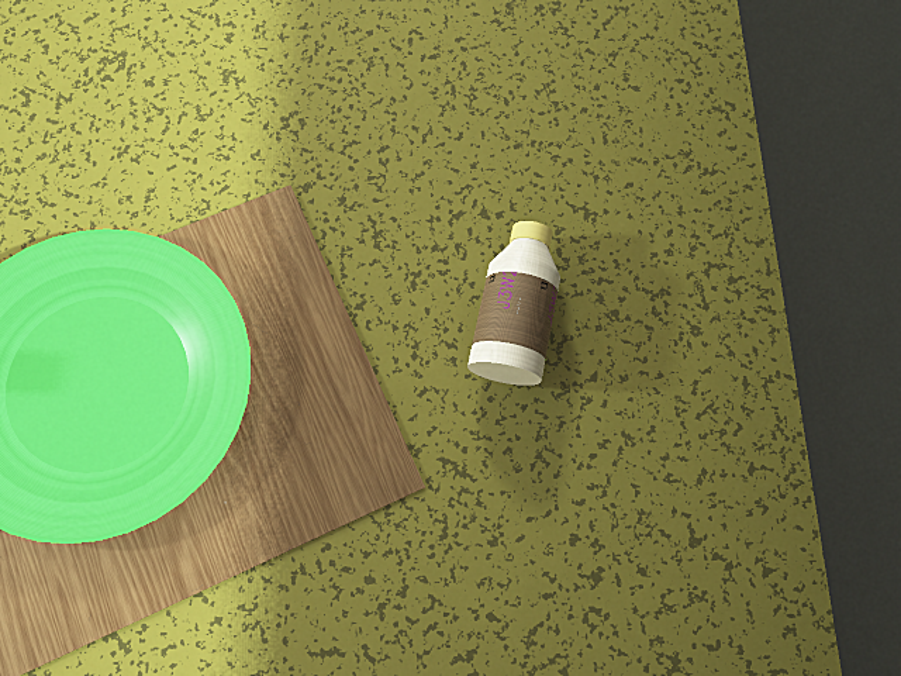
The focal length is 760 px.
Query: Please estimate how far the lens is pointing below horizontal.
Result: 74°.
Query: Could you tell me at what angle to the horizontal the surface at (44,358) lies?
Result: 0°.
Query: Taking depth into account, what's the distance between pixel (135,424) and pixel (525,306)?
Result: 286 millimeters.
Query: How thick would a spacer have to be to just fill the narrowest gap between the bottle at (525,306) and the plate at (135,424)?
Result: 152 millimeters.
